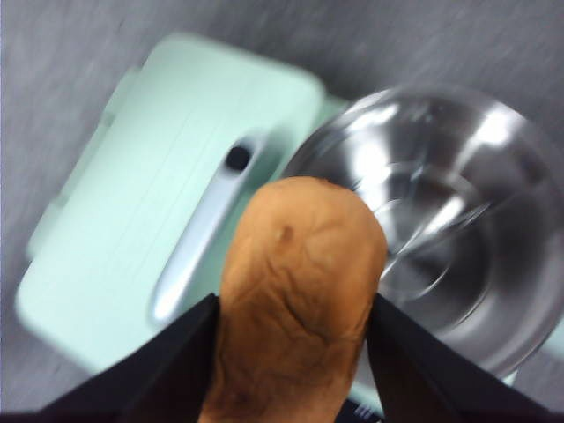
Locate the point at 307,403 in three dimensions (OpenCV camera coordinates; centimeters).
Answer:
(0.5, 5.0, 10.4)

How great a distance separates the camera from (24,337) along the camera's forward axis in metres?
0.397

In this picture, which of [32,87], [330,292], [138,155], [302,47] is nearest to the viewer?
[330,292]

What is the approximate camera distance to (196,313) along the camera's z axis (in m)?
0.106

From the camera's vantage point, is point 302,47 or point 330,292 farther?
point 302,47

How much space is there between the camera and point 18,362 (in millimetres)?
391

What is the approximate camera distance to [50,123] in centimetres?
45.5

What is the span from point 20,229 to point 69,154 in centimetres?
9.5

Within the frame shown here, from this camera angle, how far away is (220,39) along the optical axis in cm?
43.3

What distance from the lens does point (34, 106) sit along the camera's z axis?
0.467 m

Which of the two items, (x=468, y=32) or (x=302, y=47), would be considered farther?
(x=302, y=47)

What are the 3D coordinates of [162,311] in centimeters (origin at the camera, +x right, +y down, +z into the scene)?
(-7.6, 6.1, 24.0)

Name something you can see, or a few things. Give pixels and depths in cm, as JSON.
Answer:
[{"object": "potato", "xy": [300, 292], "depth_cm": 10.1}]

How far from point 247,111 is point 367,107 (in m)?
0.108

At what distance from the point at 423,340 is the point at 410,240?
16.0 cm

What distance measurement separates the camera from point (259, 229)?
10.9 cm

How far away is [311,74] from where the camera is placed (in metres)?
0.399
